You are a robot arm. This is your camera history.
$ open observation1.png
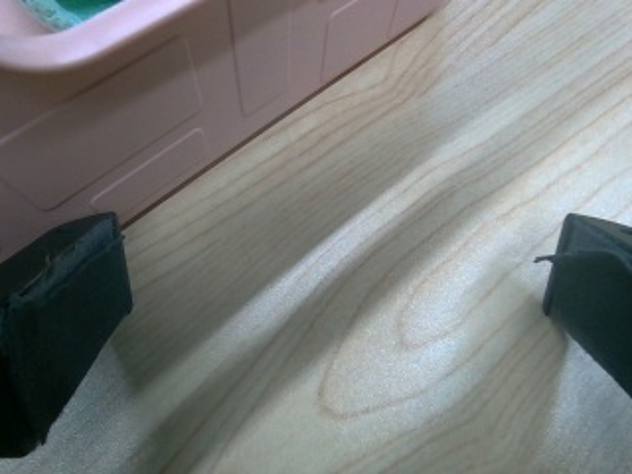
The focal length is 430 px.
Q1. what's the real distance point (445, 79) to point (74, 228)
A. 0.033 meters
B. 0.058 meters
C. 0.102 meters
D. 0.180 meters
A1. C. 0.102 meters

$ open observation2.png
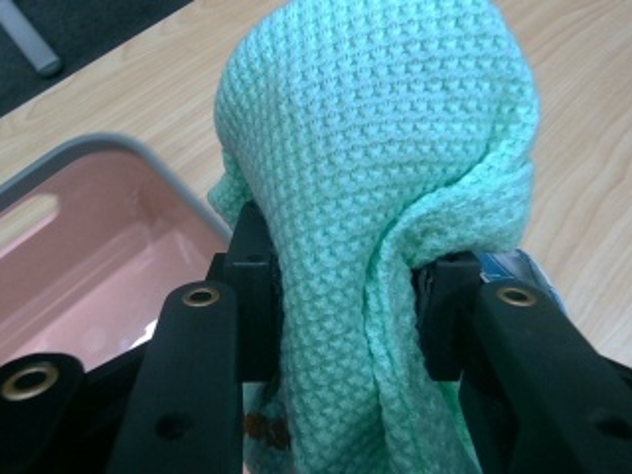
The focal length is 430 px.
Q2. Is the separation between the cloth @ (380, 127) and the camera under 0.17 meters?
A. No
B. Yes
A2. B. Yes

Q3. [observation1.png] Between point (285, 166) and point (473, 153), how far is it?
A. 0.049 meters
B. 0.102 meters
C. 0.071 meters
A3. A. 0.049 meters

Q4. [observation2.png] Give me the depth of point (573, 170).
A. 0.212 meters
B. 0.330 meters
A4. B. 0.330 meters

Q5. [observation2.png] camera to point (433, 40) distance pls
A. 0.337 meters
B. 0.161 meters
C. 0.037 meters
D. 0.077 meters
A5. D. 0.077 meters

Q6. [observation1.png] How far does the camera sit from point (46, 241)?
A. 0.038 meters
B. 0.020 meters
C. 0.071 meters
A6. C. 0.071 meters

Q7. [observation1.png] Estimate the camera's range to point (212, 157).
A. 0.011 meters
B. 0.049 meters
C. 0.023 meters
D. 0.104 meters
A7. D. 0.104 meters

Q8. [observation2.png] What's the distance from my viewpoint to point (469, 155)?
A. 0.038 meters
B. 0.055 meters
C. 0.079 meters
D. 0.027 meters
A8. C. 0.079 meters

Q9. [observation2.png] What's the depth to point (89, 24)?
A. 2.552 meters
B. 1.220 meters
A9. B. 1.220 meters

